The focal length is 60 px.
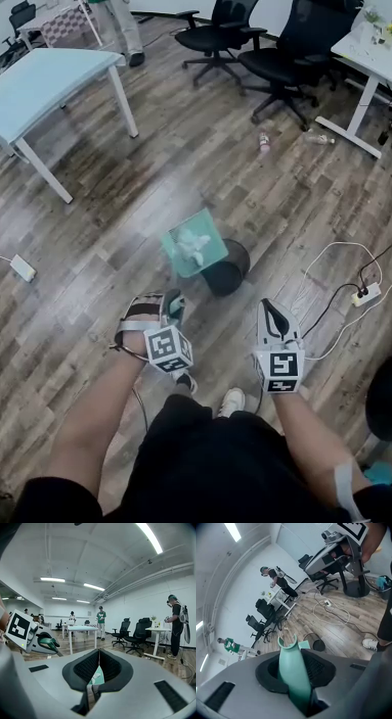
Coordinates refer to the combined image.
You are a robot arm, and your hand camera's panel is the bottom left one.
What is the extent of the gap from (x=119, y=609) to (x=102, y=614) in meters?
1.46

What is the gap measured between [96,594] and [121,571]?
2765 millimetres

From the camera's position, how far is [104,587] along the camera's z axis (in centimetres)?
402.4

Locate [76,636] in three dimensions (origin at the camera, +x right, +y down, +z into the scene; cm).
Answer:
(-135.0, 97.4, 335.9)

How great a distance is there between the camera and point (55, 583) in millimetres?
2813

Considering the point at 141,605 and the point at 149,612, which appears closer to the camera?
the point at 149,612

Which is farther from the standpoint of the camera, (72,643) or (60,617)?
(60,617)

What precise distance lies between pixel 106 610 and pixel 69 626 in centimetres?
366.9

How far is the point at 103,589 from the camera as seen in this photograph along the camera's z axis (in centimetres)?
305.8

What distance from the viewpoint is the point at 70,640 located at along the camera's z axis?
1.33 metres

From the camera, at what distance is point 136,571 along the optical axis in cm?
196.9

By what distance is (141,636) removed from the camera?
1458 millimetres

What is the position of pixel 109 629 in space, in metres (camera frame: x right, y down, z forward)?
(0.928, 0.720, 4.498)

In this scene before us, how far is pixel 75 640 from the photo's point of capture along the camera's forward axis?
2729 mm

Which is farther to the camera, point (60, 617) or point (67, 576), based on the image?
point (60, 617)

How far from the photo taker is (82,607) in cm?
611.2

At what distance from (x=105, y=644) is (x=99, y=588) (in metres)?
2.90

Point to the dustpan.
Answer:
(97, 676)
